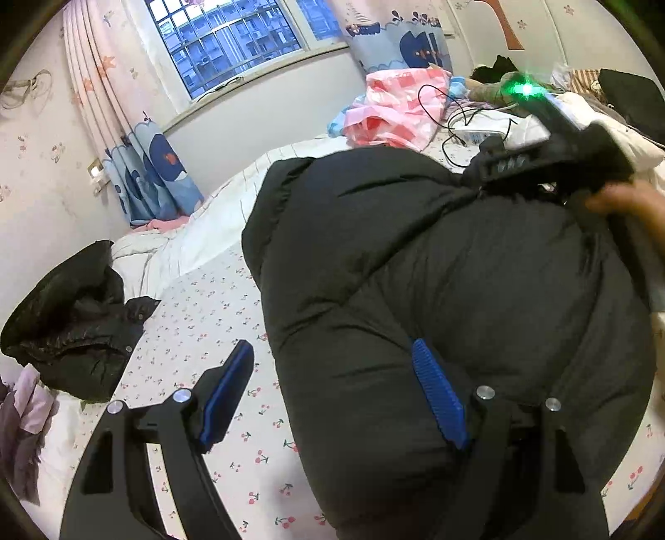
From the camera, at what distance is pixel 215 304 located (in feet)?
1.39

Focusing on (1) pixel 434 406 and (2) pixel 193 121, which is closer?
(1) pixel 434 406

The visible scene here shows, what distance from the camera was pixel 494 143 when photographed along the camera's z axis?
0.42 meters

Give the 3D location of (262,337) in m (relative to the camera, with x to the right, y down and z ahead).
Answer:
(-0.092, 0.076, 0.310)

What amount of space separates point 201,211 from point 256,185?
28.6 centimetres

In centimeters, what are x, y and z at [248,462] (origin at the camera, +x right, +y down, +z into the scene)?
(-8.1, 17.4, 18.4)

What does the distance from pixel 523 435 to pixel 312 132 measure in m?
1.12

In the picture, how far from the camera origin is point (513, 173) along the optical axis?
14.6 cm

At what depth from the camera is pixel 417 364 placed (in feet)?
0.34

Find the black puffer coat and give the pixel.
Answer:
(437, 290)

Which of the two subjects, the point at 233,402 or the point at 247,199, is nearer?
the point at 233,402

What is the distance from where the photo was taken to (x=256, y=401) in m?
0.24

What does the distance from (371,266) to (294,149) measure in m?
0.85

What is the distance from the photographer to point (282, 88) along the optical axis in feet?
2.70

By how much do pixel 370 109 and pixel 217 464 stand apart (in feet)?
2.55

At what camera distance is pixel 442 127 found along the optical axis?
56.5 cm

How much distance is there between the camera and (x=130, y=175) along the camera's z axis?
0.72 metres

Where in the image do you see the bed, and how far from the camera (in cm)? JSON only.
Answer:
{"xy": [199, 315], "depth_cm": 42.3}

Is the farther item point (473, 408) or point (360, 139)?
point (360, 139)
